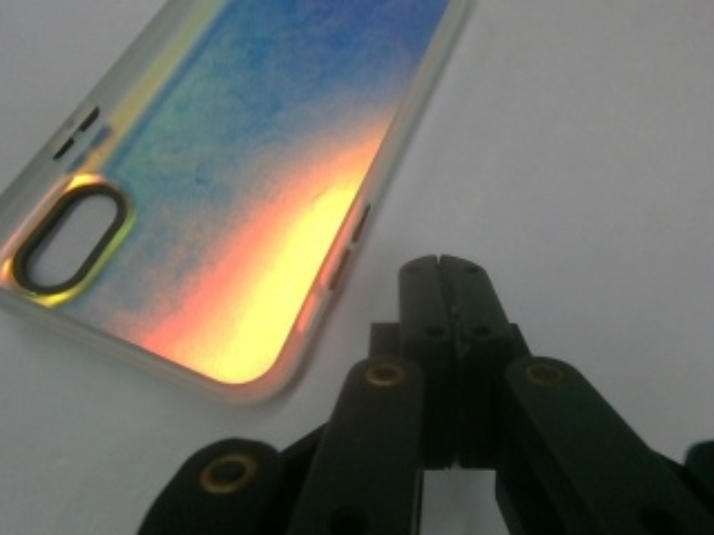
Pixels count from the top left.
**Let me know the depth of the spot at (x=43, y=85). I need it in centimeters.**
Close to 14.0 cm.

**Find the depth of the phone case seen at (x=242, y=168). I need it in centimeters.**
13.2 cm from the camera.

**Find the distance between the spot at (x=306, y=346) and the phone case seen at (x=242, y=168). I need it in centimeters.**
The distance is about 5.1 cm.

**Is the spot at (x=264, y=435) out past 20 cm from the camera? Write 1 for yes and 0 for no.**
0

